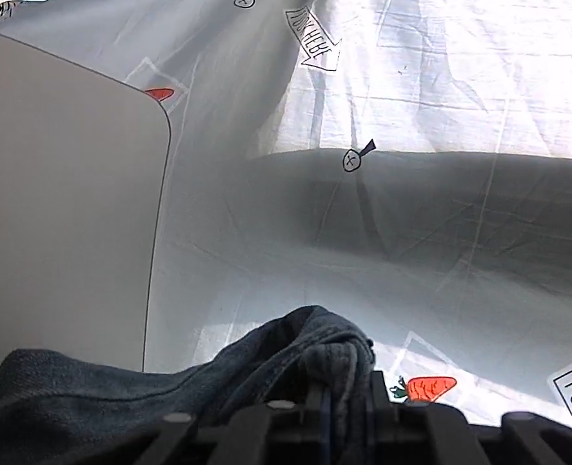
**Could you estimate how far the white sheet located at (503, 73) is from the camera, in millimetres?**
462 millimetres

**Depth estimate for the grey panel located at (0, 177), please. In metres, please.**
0.388 metres

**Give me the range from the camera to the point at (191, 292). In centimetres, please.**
55.8 centimetres

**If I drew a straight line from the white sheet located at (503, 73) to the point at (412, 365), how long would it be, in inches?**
13.0 inches

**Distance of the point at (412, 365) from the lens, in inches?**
18.6 inches

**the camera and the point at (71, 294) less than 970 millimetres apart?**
Yes

